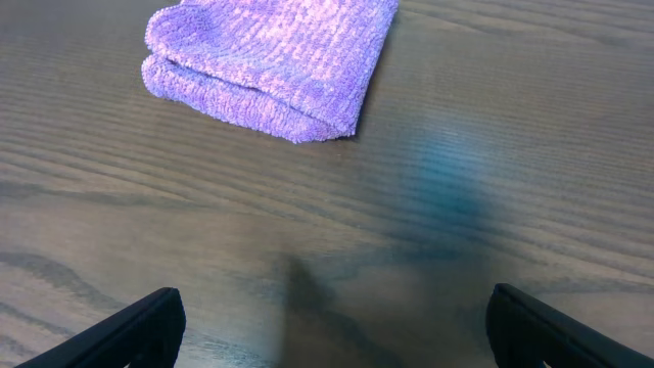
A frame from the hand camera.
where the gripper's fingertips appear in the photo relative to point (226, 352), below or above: above
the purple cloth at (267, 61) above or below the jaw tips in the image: above
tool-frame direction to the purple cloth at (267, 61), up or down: up
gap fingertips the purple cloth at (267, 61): 0.17 m
